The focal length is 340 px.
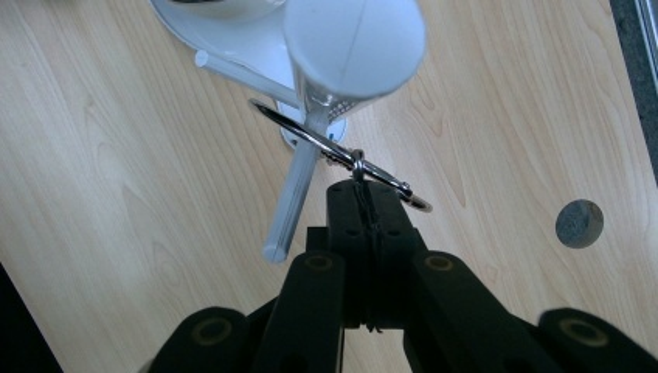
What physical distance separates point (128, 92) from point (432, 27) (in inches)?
10.59

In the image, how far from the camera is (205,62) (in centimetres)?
13.4

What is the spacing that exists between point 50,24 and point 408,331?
356 mm

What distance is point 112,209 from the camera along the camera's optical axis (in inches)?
11.63

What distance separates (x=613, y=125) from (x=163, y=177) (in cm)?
42.1

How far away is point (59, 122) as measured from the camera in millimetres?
283

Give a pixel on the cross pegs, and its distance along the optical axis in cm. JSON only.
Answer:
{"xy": [290, 193], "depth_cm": 9.1}

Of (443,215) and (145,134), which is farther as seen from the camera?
(443,215)

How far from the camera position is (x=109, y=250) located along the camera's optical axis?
300 mm

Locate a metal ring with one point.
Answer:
(342, 153)

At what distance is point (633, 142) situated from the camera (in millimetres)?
324

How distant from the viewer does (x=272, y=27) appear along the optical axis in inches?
11.14

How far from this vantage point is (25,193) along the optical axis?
288mm

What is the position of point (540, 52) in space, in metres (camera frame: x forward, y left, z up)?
(0.306, -0.194, 0.123)

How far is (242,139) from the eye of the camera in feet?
0.97

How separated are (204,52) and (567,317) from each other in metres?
0.14

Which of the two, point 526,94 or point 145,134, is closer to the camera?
point 145,134

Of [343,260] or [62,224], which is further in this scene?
[62,224]

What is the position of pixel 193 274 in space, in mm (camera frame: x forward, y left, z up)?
(308, 124, -81)
